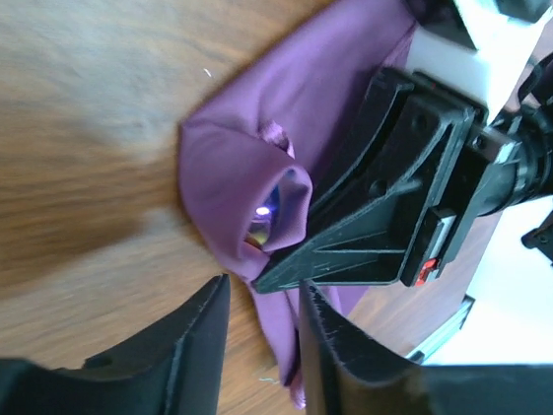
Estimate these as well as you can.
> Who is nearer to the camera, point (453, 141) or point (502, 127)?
point (453, 141)
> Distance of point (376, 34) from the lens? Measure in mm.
193
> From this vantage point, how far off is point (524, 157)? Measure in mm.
198
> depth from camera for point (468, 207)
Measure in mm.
179
